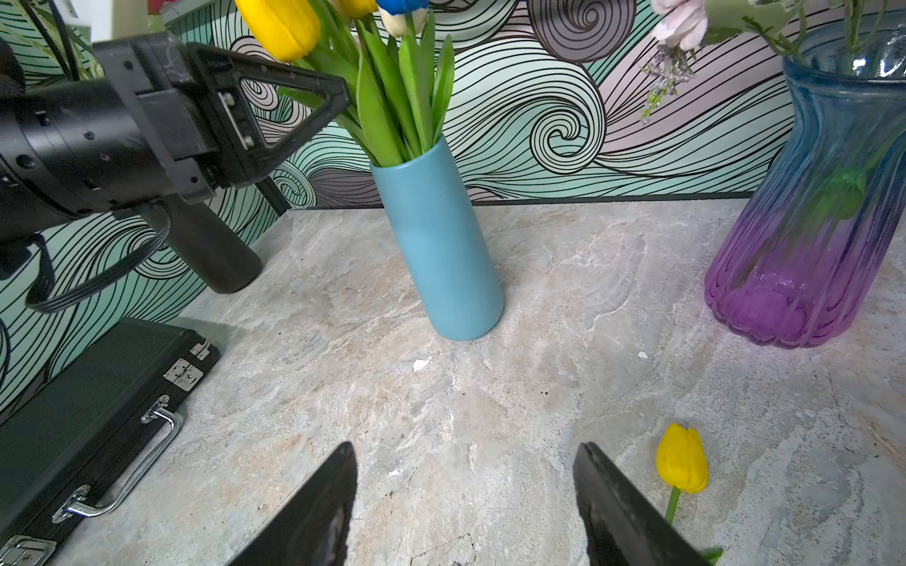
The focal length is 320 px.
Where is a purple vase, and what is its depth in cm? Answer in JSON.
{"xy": [797, 262], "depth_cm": 25.1}
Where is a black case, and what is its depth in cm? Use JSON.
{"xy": [92, 423], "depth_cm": 38.5}
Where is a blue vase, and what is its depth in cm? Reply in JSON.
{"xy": [420, 187], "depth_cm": 27.0}
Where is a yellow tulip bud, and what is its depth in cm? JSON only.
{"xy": [284, 24], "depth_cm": 17.7}
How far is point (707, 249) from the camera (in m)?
0.402
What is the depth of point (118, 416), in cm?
39.3
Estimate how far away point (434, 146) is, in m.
0.265
